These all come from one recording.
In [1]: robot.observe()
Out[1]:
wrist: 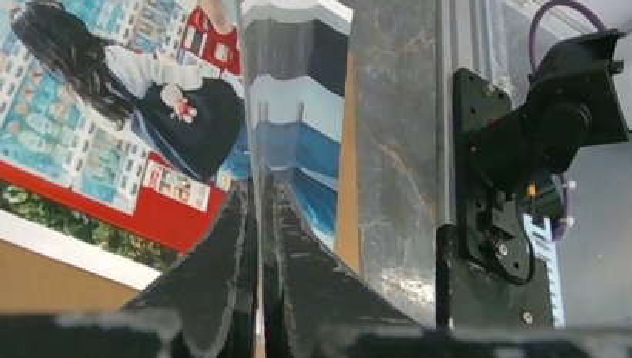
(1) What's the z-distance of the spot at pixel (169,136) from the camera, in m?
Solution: 0.407
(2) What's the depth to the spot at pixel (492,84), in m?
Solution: 0.650
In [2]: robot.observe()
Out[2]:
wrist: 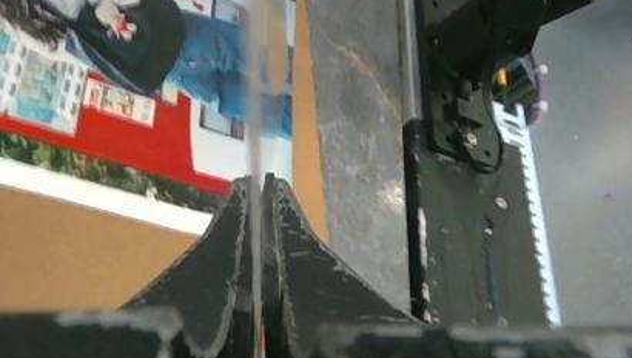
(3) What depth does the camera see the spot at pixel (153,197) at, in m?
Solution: 0.378
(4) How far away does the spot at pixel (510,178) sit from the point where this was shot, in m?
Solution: 0.559
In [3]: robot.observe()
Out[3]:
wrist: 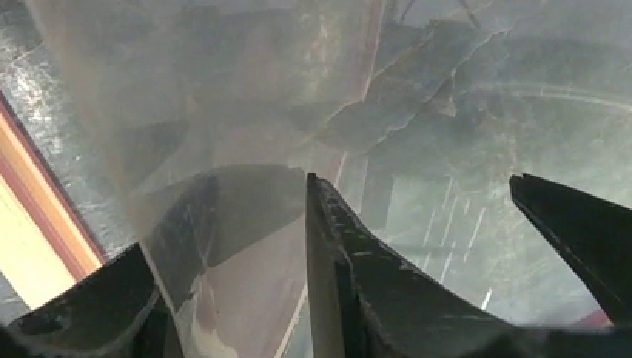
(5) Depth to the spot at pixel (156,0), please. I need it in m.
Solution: 0.174
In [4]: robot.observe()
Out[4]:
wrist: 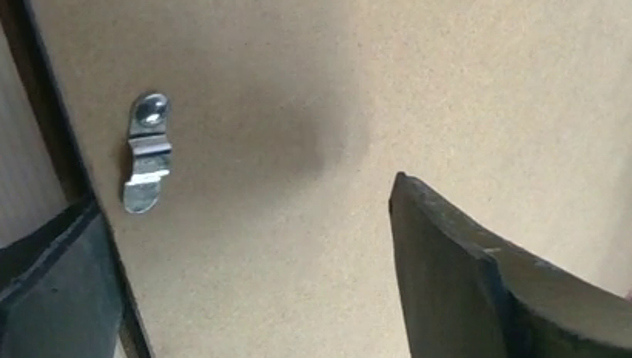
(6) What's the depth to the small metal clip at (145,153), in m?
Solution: 0.141
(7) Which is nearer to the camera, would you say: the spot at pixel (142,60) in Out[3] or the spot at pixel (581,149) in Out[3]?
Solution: spot at pixel (142,60) in Out[3]
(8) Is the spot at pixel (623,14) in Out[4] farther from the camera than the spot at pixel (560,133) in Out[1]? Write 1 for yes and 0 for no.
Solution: 0
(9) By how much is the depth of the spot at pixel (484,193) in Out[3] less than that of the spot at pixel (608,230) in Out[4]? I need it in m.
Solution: 0.089
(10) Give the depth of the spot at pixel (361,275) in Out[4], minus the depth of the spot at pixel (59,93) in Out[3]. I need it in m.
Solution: 0.045
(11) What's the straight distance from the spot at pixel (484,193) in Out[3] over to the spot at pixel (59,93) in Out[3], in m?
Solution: 0.165
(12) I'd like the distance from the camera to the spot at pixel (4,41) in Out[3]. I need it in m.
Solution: 0.164
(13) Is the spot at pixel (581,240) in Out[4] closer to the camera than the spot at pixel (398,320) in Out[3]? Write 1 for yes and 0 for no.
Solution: 0
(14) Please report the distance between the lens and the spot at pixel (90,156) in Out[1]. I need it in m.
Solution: 0.367
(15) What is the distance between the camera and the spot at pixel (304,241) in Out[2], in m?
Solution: 0.105
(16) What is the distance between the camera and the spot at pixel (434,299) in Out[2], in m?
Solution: 0.472
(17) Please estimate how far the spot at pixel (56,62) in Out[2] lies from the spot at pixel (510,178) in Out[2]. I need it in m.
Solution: 0.367
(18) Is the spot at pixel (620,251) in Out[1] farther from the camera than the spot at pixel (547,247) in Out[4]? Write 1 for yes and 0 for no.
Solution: 1
